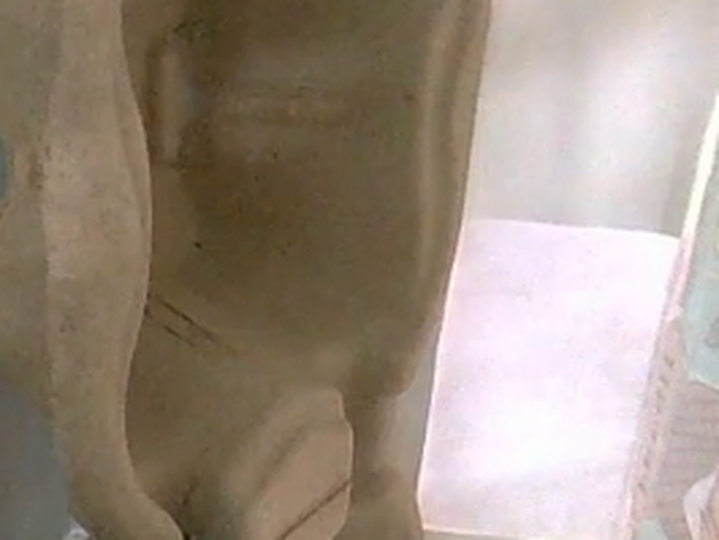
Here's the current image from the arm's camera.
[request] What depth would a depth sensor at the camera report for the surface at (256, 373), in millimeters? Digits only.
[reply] 169
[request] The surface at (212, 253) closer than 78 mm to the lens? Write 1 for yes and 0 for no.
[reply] 0
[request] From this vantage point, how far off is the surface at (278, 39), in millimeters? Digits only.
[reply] 182
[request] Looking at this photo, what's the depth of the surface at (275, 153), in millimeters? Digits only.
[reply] 186
